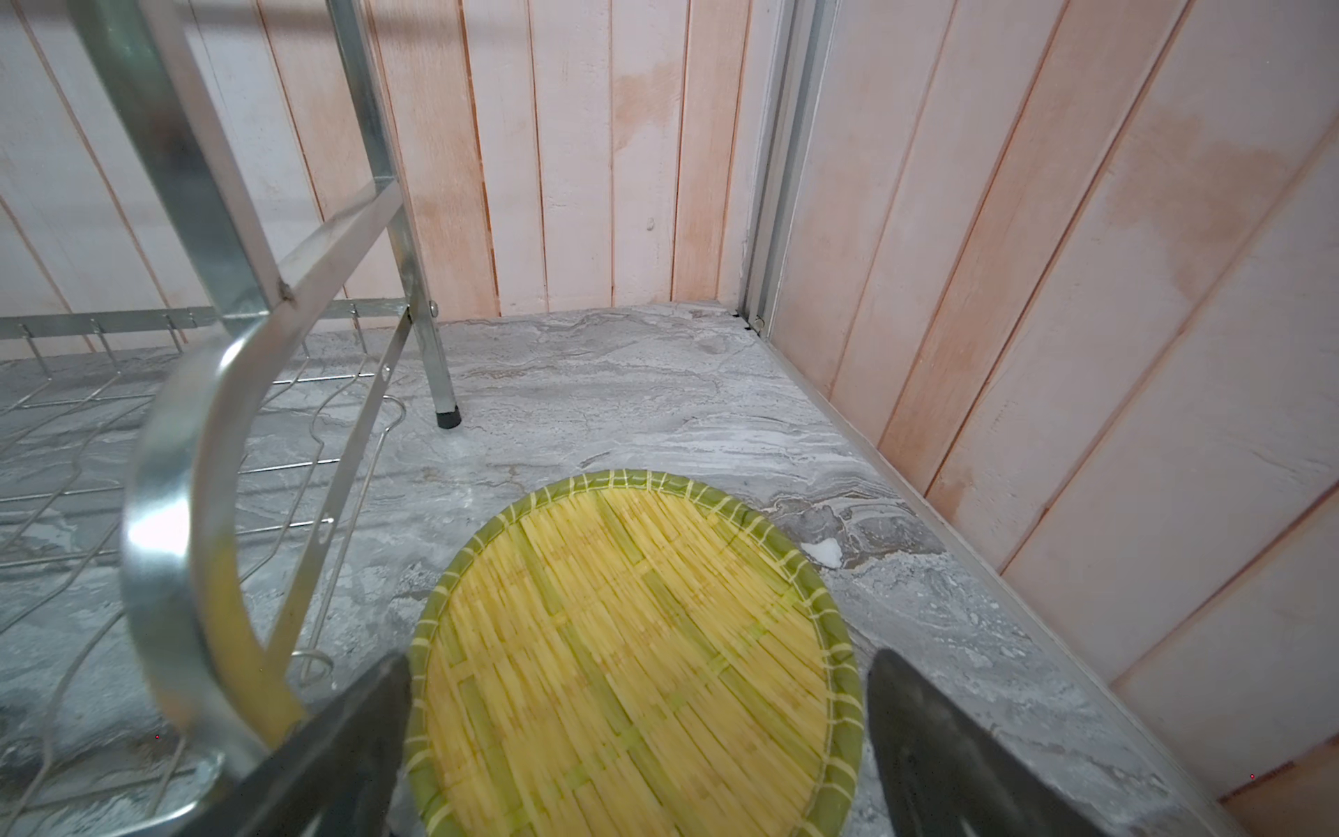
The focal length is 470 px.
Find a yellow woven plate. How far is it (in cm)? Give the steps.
Pixel: (634, 664)
Edges: (410, 653), (851, 653)
Size in the image = 851 − 410 = 441 px
Actual size ≈ 17.5 cm
Distance from the camera = focal length × actual size / size in the image = 470 × 17.5 / 441 = 18.7 cm
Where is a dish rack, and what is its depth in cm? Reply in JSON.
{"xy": [150, 466], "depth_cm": 8.9}
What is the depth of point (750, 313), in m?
0.524
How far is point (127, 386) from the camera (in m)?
0.355
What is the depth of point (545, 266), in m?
0.474
